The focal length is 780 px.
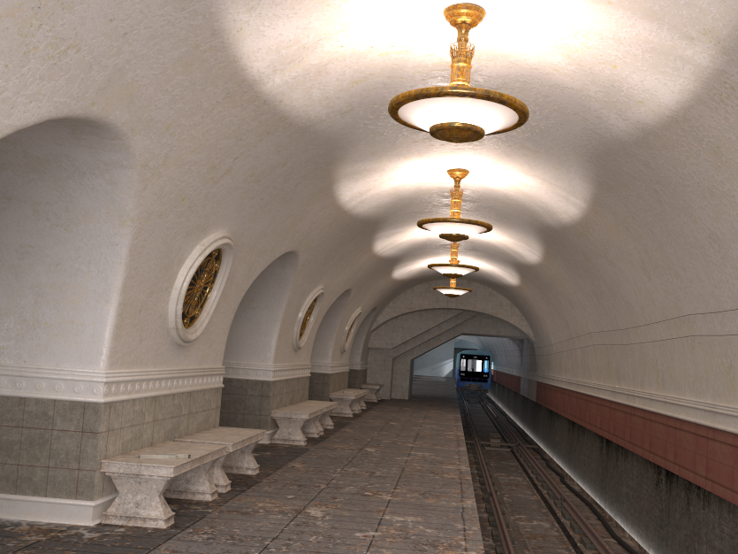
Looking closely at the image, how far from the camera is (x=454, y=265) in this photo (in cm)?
1469

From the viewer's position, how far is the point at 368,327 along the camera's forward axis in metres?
24.0

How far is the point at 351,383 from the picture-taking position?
24.2m

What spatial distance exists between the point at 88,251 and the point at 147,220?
1.69 feet

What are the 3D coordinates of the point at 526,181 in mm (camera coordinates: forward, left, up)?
(10267, -2068, 1247)

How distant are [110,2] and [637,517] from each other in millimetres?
10268

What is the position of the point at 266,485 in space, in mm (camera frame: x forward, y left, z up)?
(8531, 1117, -2271)

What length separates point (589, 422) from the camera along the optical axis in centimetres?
1532

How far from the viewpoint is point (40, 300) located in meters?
6.47

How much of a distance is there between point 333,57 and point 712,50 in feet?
9.10

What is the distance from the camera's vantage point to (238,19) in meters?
5.10

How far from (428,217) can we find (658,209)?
20.4ft

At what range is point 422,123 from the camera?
5597 mm

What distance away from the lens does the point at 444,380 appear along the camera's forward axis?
53104mm

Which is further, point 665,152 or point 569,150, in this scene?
point 569,150

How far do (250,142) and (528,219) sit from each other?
6494mm

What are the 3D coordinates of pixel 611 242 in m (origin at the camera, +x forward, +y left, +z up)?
(10.24, -3.19, 0.45)

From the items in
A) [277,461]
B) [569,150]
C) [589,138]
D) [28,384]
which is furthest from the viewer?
[277,461]

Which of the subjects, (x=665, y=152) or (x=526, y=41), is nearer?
(x=526, y=41)

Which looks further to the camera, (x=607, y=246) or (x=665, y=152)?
(x=607, y=246)

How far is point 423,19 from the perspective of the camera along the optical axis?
5843 millimetres

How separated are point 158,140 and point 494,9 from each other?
8.45ft

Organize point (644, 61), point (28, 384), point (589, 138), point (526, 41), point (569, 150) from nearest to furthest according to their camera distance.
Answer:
point (644, 61), point (526, 41), point (28, 384), point (589, 138), point (569, 150)
